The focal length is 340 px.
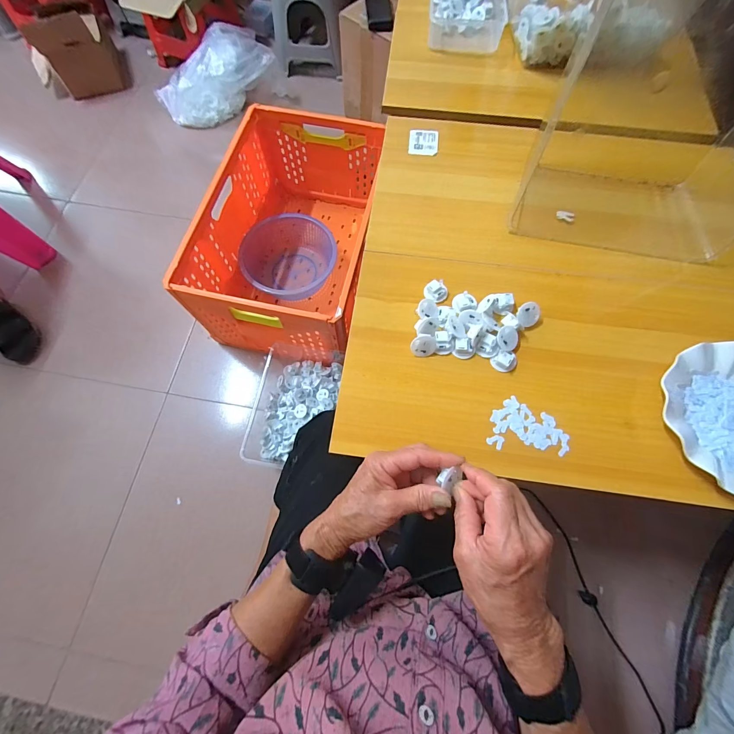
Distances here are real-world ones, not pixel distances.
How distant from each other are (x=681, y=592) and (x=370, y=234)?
1.075 m

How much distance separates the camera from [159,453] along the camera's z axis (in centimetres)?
91.8

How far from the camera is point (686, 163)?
526 mm

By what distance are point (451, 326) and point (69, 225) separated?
4.942ft

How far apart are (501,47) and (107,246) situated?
1465mm

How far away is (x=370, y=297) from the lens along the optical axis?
1.582 feet

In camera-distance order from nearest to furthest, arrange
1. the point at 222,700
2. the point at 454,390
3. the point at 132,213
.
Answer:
the point at 222,700 < the point at 454,390 < the point at 132,213

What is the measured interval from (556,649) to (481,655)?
0.111 metres

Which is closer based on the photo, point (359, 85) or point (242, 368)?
point (242, 368)

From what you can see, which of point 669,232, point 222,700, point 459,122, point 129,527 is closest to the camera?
point 222,700

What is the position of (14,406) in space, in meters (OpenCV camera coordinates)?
(-1.029, 0.116, 0.986)

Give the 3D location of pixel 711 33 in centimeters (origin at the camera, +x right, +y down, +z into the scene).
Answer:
(75.8, -73.4, 74.2)

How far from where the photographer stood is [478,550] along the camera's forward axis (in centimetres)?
28.0

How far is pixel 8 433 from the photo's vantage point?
98.2 cm

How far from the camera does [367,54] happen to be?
3.496ft

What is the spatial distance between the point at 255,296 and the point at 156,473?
566mm

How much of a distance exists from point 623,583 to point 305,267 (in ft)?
3.912

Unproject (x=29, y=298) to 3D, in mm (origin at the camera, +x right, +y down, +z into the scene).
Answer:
(-1016, -208, 1017)

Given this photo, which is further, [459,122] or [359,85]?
[359,85]

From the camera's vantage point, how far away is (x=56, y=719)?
2.394ft

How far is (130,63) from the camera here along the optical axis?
1384 mm

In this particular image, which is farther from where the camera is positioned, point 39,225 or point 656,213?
point 39,225

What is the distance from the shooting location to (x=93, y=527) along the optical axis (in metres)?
0.853
